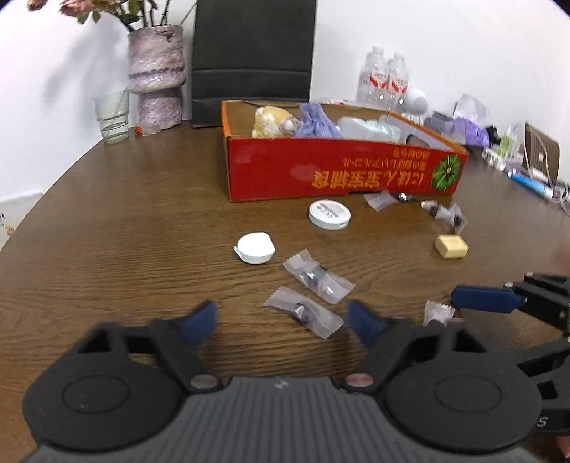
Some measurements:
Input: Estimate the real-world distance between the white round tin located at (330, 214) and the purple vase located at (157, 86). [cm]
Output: 45.9 centimeters
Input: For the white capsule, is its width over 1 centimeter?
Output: yes
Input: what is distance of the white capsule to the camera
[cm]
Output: 20.4 centimeters
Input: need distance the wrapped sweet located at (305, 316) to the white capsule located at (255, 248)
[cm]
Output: 6.7 centimeters
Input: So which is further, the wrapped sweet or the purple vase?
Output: the purple vase
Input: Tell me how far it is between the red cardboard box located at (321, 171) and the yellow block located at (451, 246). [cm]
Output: 15.7 centimeters
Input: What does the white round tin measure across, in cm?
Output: 4.2 centimeters
